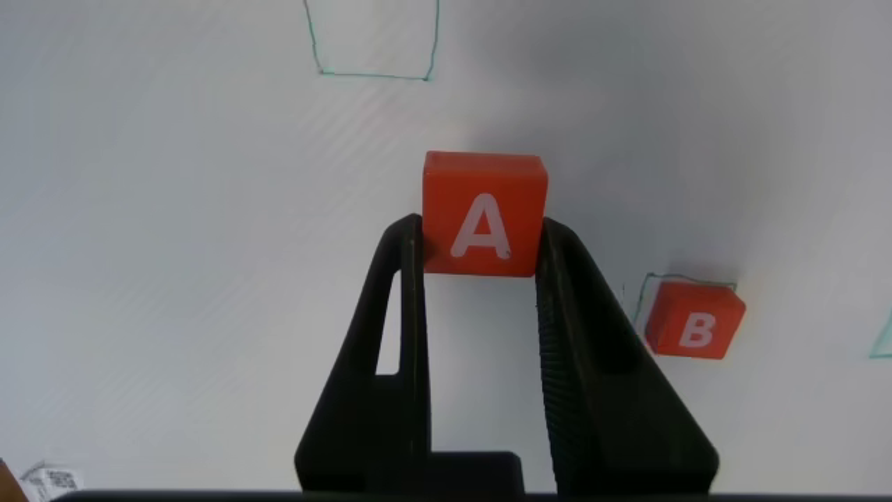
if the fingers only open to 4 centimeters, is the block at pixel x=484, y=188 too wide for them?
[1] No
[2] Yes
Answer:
1
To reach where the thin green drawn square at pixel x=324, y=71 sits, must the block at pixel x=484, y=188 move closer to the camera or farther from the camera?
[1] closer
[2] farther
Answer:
2
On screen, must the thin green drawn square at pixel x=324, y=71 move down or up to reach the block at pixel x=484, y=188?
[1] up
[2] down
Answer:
2
